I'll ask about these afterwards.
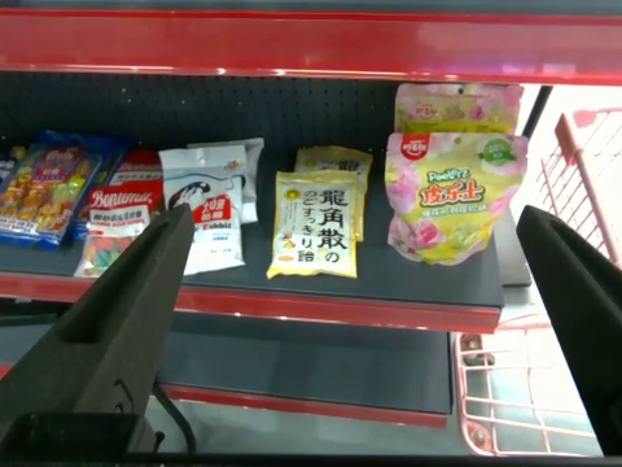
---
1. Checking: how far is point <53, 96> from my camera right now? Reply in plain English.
It's 753 mm away.
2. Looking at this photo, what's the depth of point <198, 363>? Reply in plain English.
Around 983 mm.
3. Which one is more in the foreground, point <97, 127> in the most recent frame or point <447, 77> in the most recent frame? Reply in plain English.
Point <447, 77> in the most recent frame is closest.
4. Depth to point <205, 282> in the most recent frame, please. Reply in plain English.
637 mm, roughly.
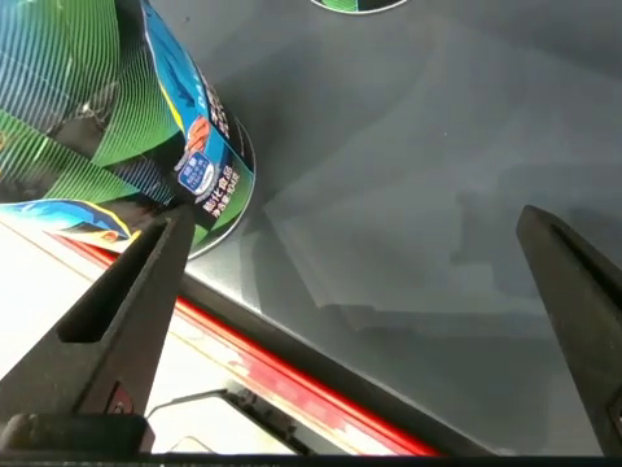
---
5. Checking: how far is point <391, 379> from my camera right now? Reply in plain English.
About 140 mm from the camera.
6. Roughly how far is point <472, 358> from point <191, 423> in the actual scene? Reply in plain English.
Somewhere around 875 mm.
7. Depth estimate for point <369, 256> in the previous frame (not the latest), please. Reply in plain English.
647 mm from the camera.
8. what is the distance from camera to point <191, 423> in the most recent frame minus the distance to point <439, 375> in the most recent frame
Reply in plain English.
Roughly 744 mm.
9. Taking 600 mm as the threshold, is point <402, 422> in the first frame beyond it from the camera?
Yes
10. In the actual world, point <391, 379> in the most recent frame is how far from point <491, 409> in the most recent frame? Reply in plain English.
About 32 mm, straight-line.
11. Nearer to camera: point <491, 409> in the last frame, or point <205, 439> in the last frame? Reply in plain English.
It looks like point <491, 409> in the last frame is nearer.
